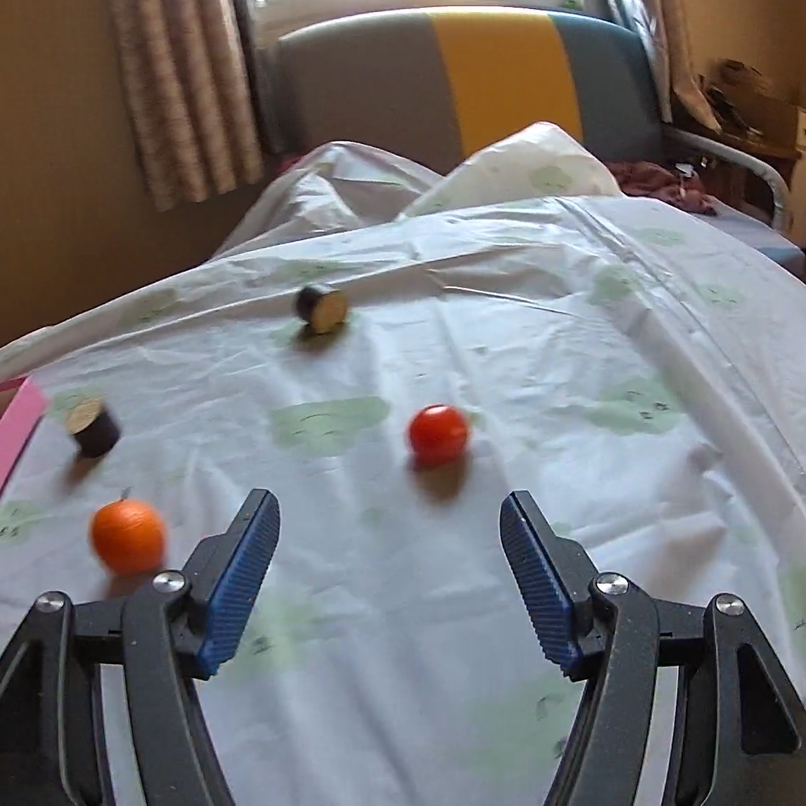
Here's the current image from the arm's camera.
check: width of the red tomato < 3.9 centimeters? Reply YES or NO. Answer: YES
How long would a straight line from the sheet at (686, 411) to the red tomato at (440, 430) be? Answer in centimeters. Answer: My estimate is 14.3 centimeters.
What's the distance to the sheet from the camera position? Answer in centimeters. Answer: That's 19.9 centimeters.
